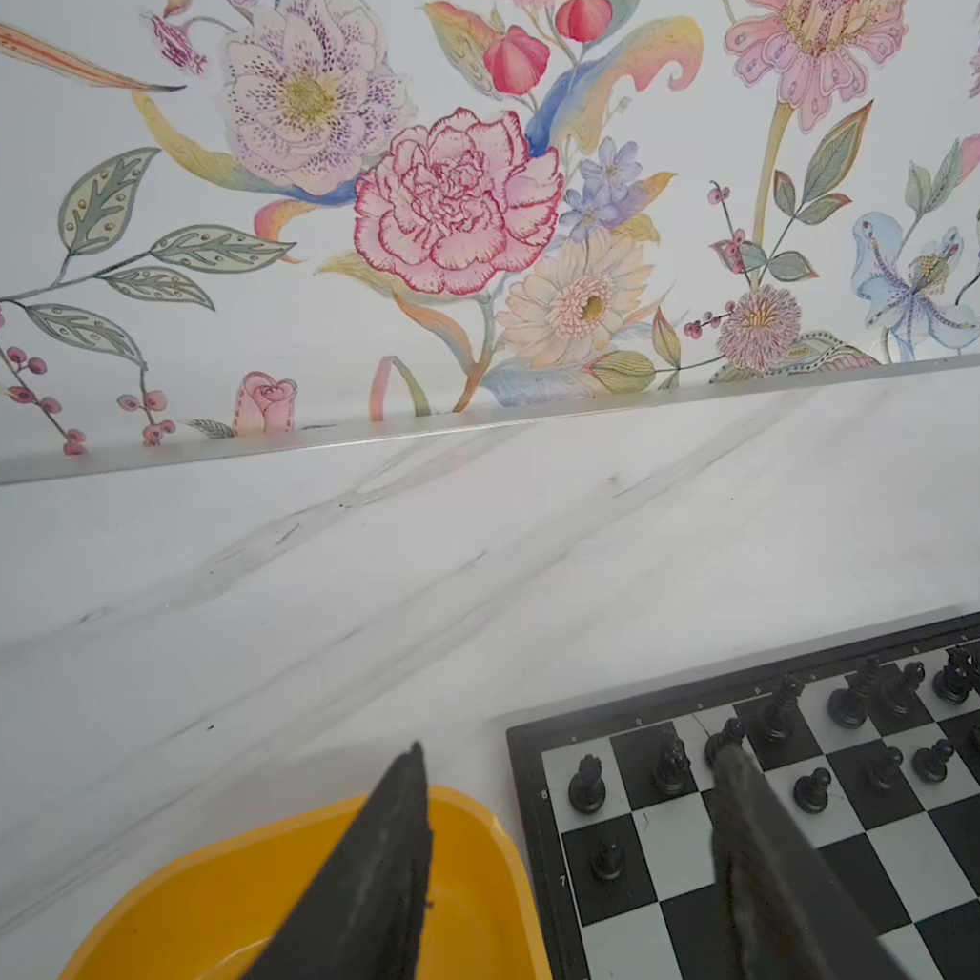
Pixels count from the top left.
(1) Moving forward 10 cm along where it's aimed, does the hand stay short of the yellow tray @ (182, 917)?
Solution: no
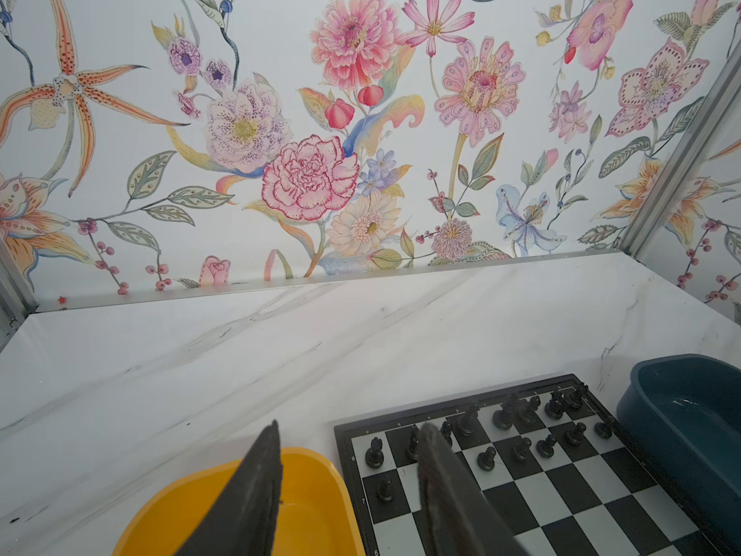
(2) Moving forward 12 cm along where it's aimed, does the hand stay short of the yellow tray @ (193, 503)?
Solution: no
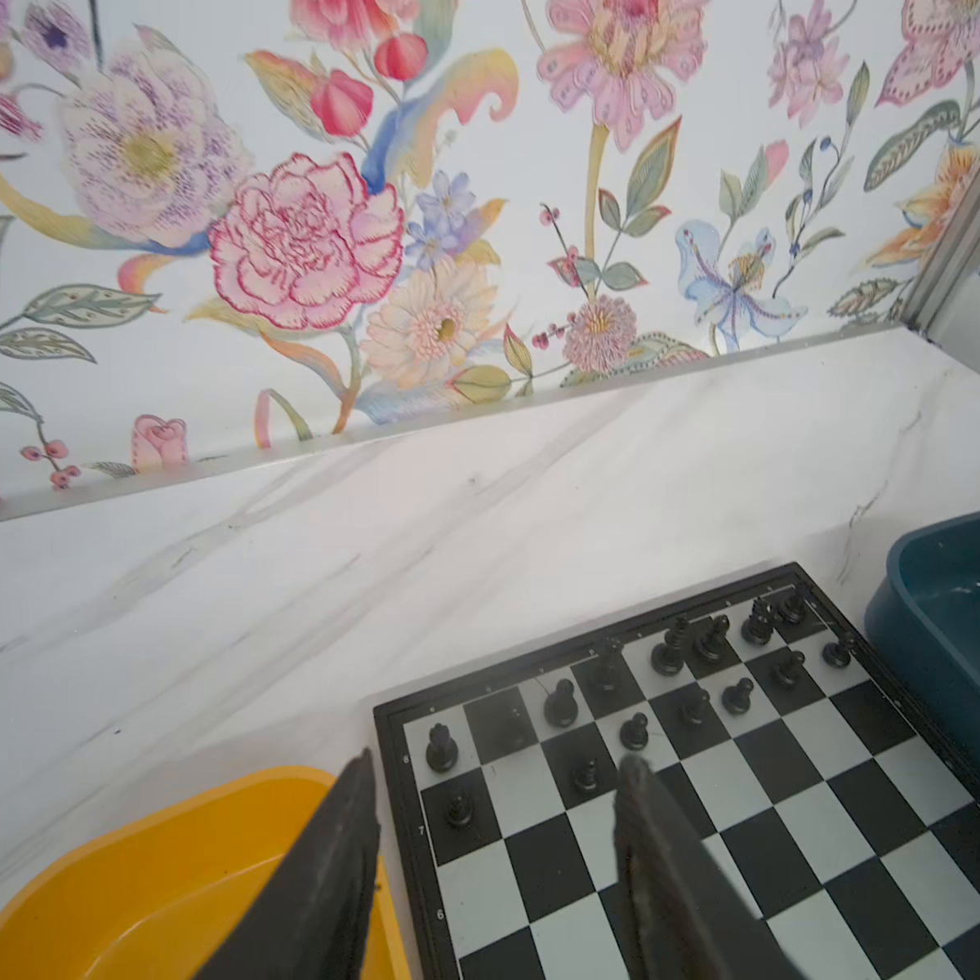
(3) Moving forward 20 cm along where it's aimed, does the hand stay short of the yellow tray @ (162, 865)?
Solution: no
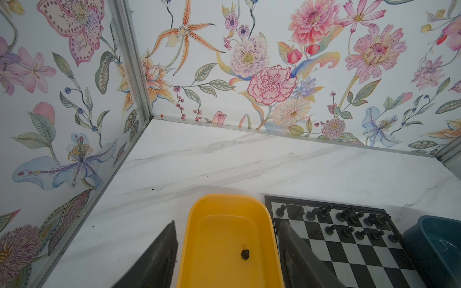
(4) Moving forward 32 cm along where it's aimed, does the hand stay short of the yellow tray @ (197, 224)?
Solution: no
